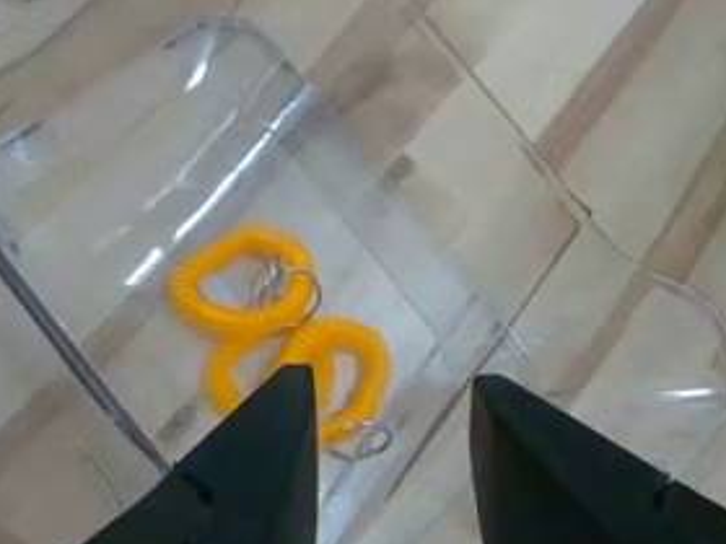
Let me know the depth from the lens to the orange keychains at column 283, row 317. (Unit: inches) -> The camera is 13.3 inches from the orange keychains at column 283, row 317.
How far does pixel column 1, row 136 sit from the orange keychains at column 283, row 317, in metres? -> I'd say 0.133 metres.
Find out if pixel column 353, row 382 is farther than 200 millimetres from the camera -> yep
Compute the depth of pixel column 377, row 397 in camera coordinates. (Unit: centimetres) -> 34.1 centimetres from the camera.
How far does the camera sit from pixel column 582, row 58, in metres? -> It's 0.423 metres away.
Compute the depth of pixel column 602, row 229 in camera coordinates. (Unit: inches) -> Close to 15.9 inches.
